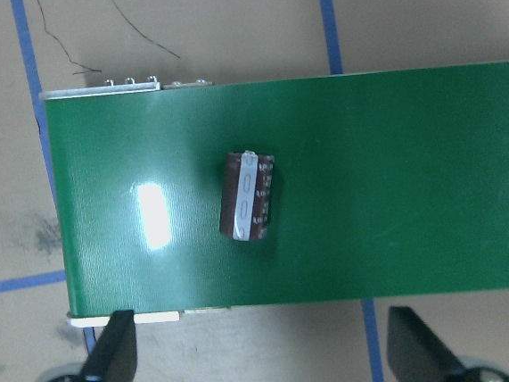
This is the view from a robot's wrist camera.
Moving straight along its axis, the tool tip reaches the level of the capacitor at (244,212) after 10 cm.
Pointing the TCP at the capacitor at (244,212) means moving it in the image up.
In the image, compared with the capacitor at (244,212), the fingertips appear lower.
